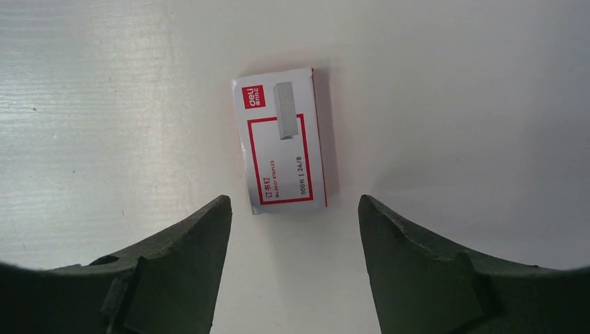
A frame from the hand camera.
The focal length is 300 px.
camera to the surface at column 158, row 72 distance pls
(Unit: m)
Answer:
0.149 m
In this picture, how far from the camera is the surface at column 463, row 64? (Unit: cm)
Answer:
13.9 cm
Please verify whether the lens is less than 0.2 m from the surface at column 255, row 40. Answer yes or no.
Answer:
yes
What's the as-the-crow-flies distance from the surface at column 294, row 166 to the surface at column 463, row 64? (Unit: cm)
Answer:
9.3 cm
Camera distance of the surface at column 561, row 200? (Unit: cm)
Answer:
15.3 cm
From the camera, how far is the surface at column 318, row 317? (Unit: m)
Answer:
0.182 m
